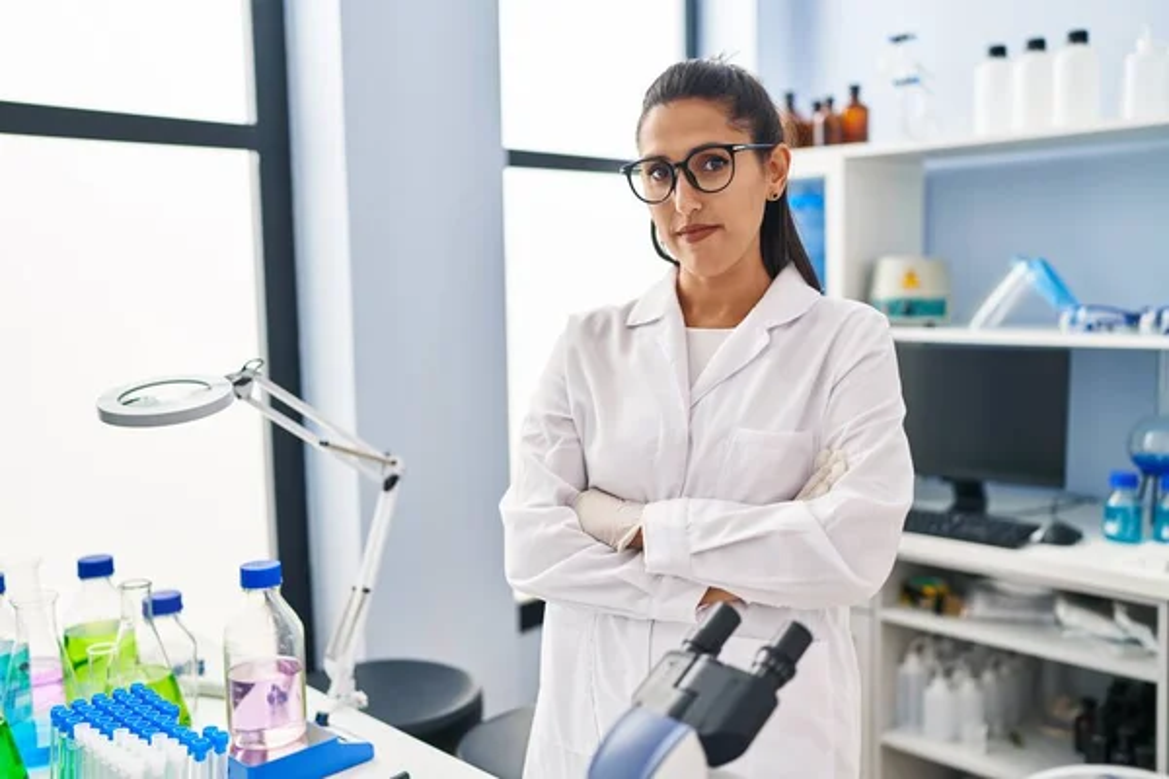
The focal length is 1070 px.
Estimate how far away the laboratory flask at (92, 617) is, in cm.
139.4
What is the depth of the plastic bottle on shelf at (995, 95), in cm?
256.4
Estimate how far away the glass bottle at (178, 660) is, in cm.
144.9
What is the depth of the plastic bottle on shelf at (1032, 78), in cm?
246.7
